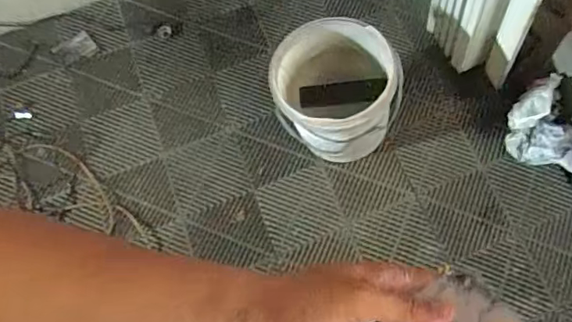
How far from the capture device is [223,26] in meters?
1.714

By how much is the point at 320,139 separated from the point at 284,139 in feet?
0.752

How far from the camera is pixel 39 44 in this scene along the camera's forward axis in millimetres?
1725

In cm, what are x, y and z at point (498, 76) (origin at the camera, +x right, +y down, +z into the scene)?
(60.0, -23.9, 143.5)

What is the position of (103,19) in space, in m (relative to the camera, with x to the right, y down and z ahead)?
(-0.552, -0.437, 1.708)

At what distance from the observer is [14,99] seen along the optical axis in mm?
1688

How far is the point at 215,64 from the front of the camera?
5.593 ft

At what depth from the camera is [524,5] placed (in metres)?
1.172

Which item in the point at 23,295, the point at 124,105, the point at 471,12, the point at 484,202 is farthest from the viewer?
the point at 124,105

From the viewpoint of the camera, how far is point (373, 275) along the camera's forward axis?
35.6cm

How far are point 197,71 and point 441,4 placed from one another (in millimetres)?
772

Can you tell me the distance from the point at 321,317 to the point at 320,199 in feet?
3.868

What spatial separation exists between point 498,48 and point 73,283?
1.282 metres

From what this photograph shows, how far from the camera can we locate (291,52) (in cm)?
138.9

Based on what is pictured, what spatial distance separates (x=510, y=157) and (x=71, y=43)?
4.421 ft

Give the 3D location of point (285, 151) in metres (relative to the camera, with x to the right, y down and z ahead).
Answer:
(0.004, -0.030, 1.544)

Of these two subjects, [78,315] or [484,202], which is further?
[484,202]

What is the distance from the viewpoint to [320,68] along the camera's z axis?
1418 millimetres

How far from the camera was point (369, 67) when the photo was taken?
137.7cm

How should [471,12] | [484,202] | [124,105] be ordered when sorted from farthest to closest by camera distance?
[124,105] > [484,202] > [471,12]

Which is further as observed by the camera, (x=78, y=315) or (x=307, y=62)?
(x=307, y=62)

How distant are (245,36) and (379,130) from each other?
62.5 centimetres
